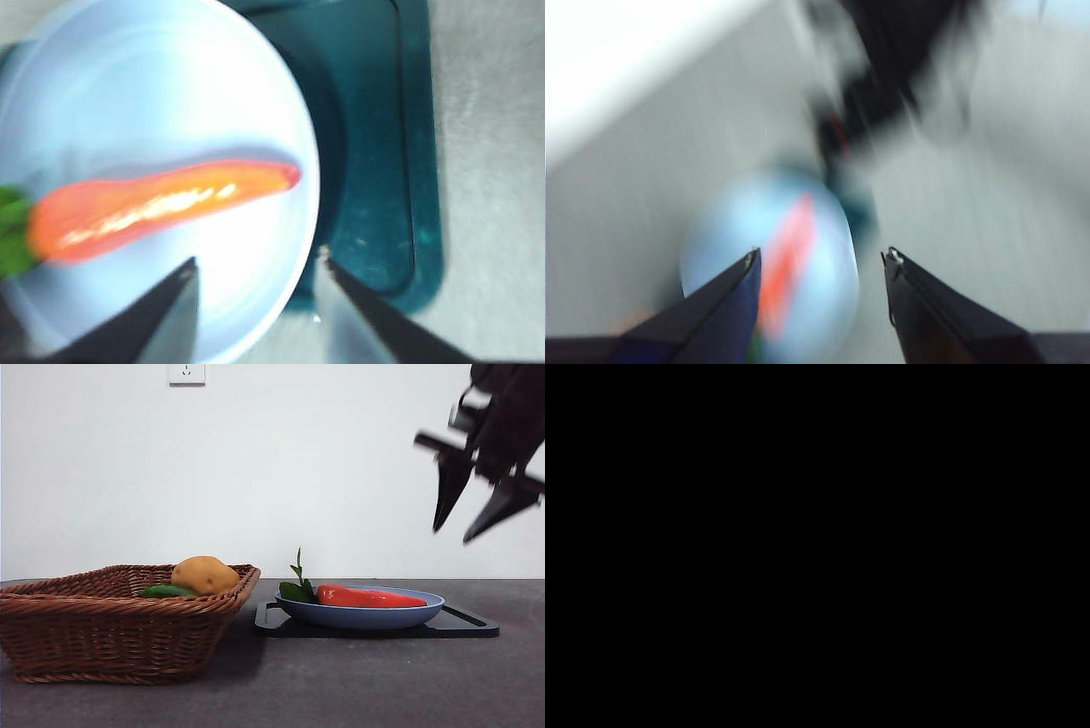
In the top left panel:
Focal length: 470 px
up or down in the picture so the gripper points at the plate at [125, 64]
Answer: Up
side-to-side offset of the plate at [125, 64] from fingertips
Give it in centimeters. No need to be exact.
Answer: 7 centimeters to the left
Sideways, where's the carrot at [156, 205] compared to the fingertips in centimeters? No need to be exact.
Answer: 5 centimeters to the left
How far must I push the gripper forward so the fingertips line up with the plate at [125, 64] in centimeters? No need to be exact.
Answer: 16 centimeters
